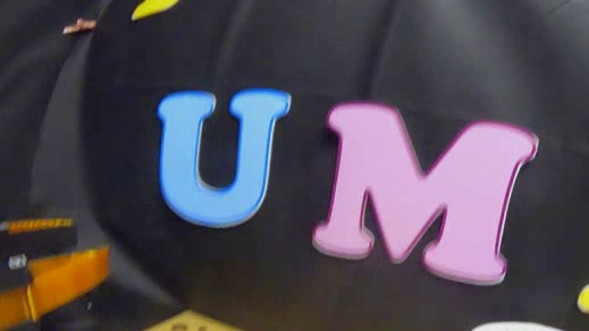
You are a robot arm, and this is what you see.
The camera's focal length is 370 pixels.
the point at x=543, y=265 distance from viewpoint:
0.383 m.
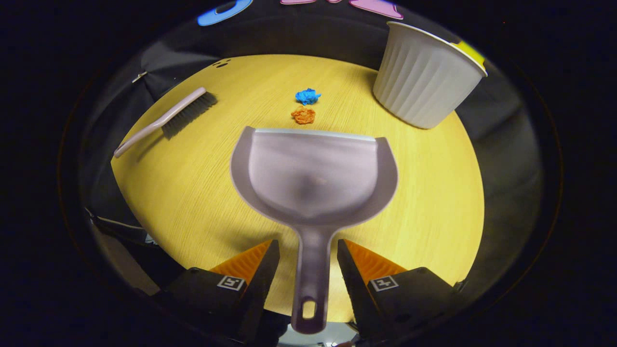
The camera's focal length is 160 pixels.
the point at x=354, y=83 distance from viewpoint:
0.352 m.
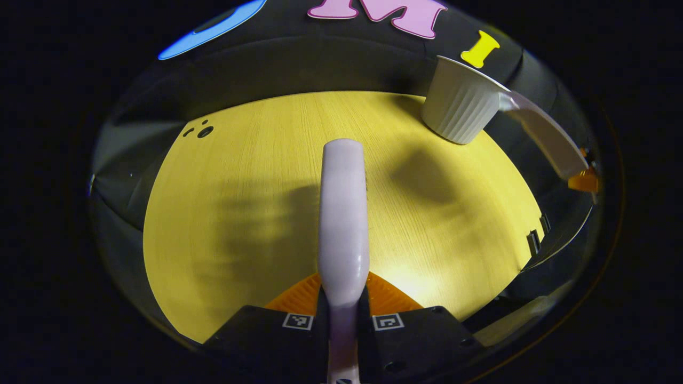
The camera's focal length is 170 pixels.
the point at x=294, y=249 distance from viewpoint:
0.211 m.
